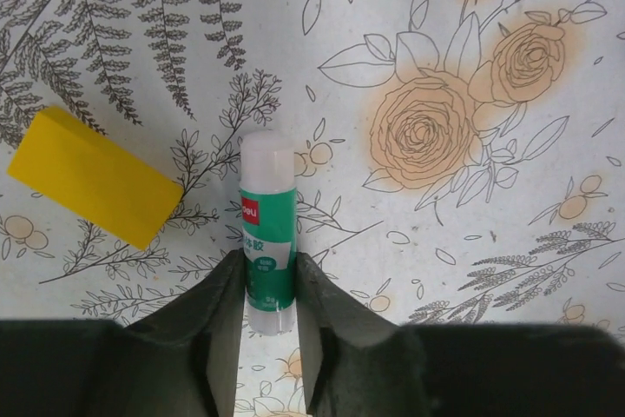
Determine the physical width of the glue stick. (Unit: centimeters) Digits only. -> 1.8
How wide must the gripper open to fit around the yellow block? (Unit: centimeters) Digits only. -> 2.7
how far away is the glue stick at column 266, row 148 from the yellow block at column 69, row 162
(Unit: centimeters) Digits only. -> 6.3
